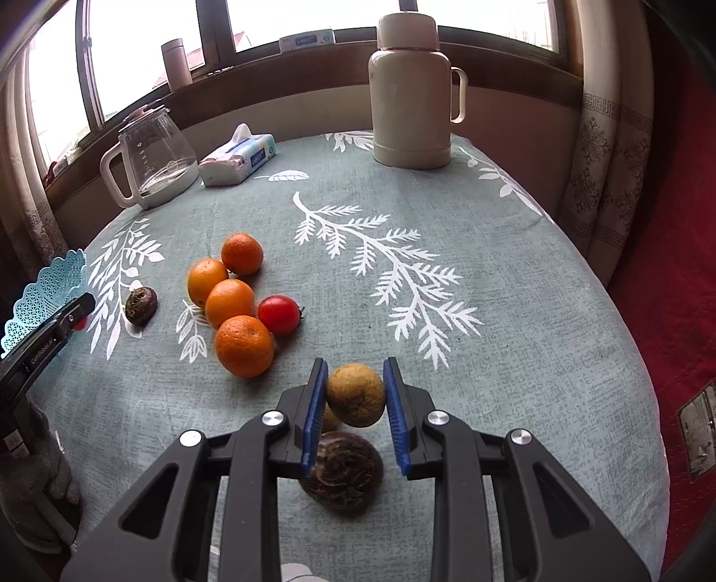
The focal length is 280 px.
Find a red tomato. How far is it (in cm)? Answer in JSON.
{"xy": [277, 312], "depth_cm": 17.8}
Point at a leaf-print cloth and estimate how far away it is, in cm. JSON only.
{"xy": [553, 364], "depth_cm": 14.4}
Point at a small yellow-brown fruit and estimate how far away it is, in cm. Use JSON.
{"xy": [354, 391], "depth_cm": 10.3}
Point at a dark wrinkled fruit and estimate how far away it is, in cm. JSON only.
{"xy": [344, 480], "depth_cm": 10.3}
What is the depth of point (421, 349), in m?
0.170
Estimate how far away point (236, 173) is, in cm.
38.0
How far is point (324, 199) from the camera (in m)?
0.307
